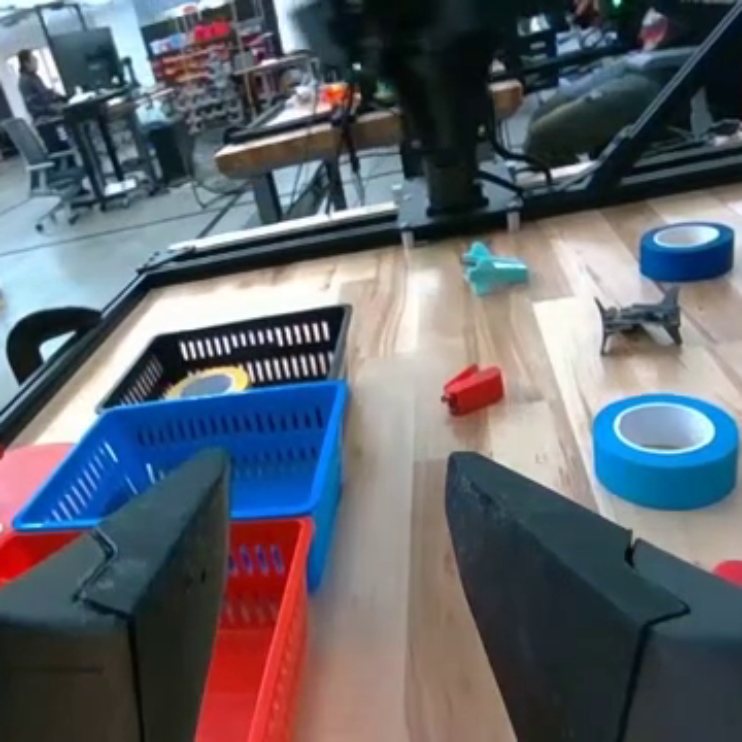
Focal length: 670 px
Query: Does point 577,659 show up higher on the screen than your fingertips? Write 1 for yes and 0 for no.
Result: 0
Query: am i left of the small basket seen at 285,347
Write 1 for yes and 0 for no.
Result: 0
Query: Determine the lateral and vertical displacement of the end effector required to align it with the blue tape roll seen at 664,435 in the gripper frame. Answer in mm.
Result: 178 right, 84 down
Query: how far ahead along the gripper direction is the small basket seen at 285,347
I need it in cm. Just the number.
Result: 37.1
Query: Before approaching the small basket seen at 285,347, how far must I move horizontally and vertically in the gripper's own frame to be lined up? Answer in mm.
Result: 10 left, 90 down
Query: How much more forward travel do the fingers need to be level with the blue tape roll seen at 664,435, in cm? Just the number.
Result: 20.3
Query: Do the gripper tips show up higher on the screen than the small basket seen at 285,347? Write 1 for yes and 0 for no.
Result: 0
